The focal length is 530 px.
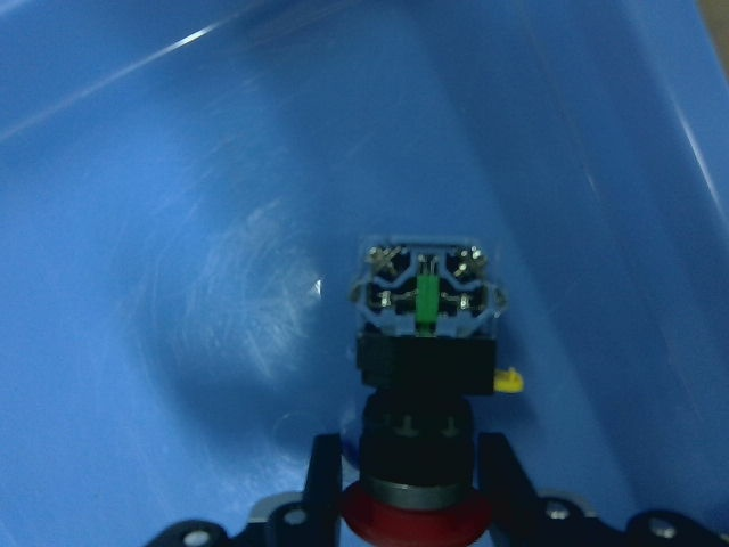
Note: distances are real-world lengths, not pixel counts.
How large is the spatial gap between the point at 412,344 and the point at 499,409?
0.154 ft

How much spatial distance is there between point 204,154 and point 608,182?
0.372 feet

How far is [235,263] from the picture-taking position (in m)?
0.151

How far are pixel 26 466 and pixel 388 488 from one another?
0.111 m

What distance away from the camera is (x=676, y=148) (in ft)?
0.418

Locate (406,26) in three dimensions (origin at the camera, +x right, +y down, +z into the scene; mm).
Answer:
(10, -67, 144)

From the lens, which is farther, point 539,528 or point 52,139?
point 52,139

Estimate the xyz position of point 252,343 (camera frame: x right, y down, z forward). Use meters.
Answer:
(-0.034, 0.021, 0.154)

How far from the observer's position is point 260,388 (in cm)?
15.5

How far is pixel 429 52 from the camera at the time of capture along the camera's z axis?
14.5cm

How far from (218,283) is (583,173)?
109 millimetres

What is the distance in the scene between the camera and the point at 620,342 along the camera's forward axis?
0.156m

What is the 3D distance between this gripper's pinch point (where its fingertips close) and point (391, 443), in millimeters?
33

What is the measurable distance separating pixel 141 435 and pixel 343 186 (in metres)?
0.095

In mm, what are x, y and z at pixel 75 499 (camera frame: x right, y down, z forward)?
(-89, 68, 158)

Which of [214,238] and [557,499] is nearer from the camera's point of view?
[557,499]

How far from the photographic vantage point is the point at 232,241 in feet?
0.493

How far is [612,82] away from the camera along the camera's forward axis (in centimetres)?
13.3

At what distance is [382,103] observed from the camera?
147mm

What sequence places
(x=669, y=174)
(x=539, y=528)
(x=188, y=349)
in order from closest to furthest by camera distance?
1. (x=539, y=528)
2. (x=669, y=174)
3. (x=188, y=349)

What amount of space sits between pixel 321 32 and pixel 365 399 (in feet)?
0.343

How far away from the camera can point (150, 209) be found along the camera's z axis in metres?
0.149

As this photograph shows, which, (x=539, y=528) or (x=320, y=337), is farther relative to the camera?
(x=320, y=337)

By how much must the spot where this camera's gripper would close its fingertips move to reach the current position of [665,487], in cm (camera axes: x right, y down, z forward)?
(7.9, 0.8, 0.1)

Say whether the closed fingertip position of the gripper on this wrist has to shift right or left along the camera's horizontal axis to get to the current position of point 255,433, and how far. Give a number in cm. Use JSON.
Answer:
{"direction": "left", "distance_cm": 4.6}

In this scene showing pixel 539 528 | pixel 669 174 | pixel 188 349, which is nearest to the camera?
pixel 539 528
